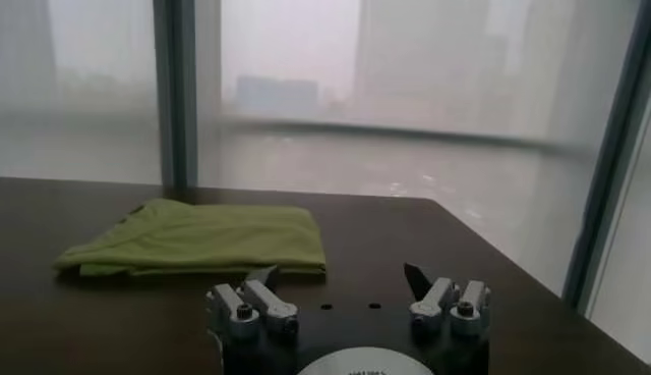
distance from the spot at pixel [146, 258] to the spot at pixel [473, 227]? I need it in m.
0.911
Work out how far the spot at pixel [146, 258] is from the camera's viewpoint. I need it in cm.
39.2
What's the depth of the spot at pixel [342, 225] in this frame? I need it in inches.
23.5
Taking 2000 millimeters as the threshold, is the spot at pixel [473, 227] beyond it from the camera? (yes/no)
No
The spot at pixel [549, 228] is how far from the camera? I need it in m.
1.037
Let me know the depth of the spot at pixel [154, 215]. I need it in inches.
20.1
